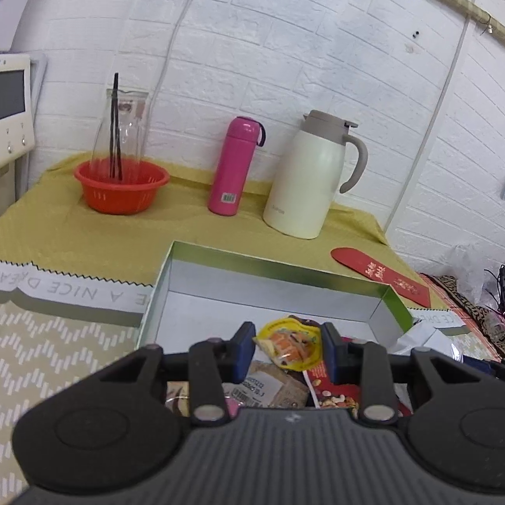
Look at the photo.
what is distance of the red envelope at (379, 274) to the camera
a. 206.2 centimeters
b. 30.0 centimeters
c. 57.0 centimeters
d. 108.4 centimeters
c
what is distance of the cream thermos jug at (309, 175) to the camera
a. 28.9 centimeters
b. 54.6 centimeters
b
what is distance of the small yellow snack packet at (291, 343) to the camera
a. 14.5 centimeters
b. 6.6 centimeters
a
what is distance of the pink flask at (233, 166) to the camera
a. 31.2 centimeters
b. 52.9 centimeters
b
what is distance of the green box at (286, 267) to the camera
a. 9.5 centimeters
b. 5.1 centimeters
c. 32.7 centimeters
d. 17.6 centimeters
c
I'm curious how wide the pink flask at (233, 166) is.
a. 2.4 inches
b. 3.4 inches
a
